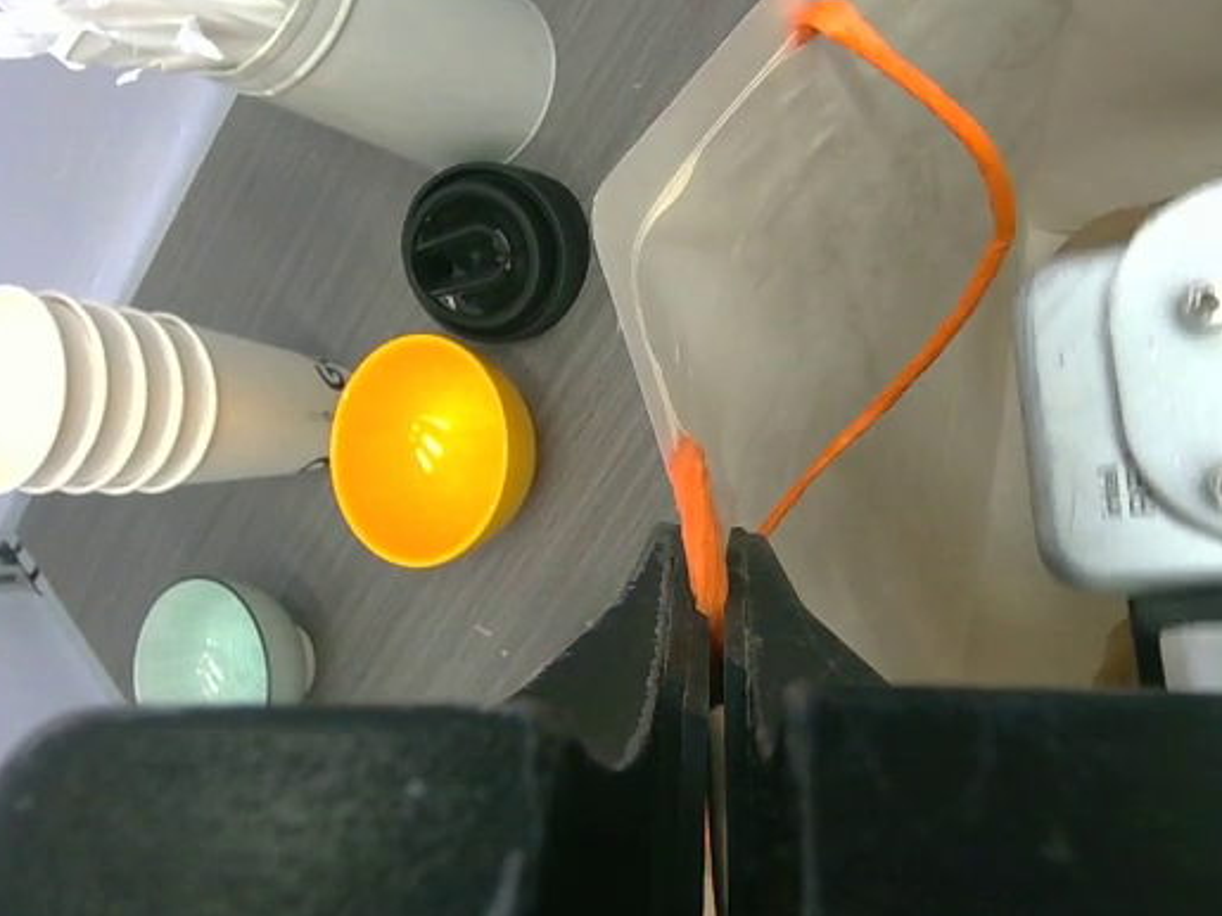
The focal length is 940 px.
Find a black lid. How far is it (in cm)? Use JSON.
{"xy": [497, 233], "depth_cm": 44.9}
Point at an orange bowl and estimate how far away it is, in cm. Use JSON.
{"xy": [433, 440], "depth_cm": 48.0}
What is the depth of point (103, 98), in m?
0.584
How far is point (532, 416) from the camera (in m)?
0.487
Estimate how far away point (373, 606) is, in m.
0.529
